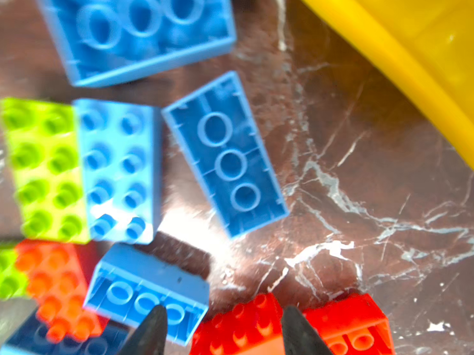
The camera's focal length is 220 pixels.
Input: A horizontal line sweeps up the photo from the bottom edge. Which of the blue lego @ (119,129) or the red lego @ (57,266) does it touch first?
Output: the red lego
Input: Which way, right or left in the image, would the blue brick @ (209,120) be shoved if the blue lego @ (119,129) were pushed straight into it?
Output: right
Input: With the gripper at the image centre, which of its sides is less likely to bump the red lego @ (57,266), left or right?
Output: right
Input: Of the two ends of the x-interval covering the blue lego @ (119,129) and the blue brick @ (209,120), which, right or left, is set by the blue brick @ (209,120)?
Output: right
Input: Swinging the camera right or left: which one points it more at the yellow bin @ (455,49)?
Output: right
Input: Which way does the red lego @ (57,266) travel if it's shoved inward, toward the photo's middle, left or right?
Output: right
